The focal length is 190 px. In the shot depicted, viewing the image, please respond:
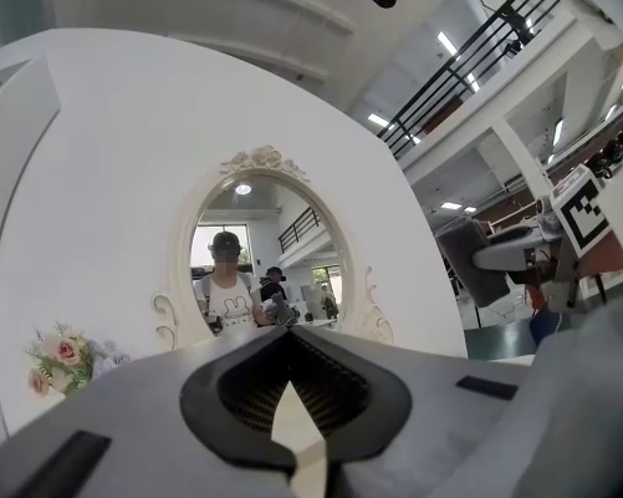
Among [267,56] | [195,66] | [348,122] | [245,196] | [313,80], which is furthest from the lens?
[313,80]

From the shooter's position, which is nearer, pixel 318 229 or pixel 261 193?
pixel 261 193

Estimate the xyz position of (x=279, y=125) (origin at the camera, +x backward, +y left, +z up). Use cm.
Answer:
(-73.1, 13.6, 56.0)

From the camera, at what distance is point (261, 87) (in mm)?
799

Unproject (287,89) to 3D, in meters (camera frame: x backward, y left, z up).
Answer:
(-0.927, 0.123, 0.999)

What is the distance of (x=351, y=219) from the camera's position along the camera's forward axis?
706mm

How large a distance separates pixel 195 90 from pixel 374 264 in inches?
42.11

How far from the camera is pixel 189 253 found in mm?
372

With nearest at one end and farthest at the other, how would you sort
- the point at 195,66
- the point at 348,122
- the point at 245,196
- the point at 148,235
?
the point at 148,235
the point at 245,196
the point at 195,66
the point at 348,122

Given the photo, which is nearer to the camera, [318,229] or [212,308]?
[212,308]

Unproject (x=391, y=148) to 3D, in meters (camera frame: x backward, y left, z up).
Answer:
(-3.292, -1.612, 1.925)

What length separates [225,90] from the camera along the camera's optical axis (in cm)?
65.7

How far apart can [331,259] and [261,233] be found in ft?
0.813

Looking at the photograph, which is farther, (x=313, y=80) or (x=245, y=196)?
(x=313, y=80)

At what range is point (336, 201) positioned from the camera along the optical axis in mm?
686

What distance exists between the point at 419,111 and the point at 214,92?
3.695m

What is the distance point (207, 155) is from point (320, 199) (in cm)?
41.4

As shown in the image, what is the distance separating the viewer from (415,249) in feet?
2.958

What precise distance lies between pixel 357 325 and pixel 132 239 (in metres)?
0.648

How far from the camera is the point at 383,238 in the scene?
777 mm

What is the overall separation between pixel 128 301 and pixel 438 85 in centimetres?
444.7

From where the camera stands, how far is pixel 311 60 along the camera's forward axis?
328.7 centimetres

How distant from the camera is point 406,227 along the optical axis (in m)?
0.927
